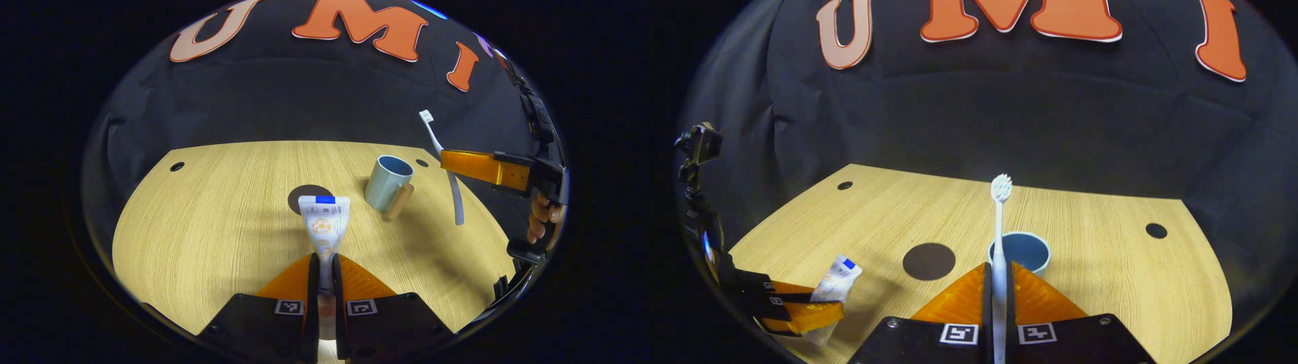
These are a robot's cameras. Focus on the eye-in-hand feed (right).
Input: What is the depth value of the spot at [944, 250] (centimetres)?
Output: 39.9 centimetres or so.
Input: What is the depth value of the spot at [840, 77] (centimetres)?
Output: 48.3 centimetres or so.
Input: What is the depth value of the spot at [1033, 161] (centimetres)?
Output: 49.0 centimetres or so.
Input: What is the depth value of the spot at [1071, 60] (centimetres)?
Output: 29.2 centimetres or so.
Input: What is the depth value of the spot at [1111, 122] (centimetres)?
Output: 34.6 centimetres or so.
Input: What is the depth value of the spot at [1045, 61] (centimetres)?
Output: 31.1 centimetres or so.
